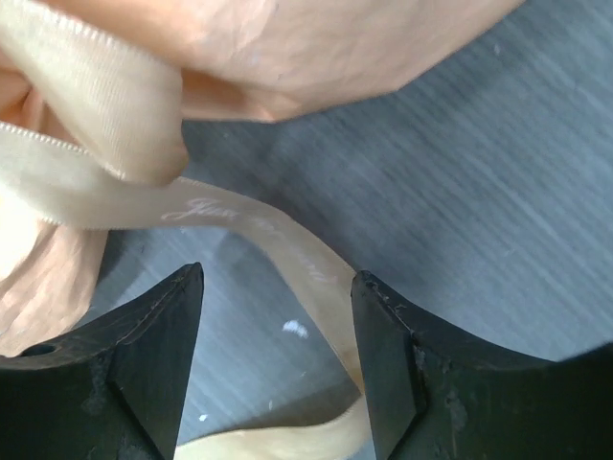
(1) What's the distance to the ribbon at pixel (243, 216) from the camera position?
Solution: 14.9 centimetres.
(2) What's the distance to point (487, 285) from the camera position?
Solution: 14.9 centimetres.
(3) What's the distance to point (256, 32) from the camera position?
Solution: 8.3 centimetres.
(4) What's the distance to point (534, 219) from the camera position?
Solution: 14.2 centimetres.
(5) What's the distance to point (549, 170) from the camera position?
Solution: 13.8 centimetres.
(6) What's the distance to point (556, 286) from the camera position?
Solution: 14.5 centimetres.
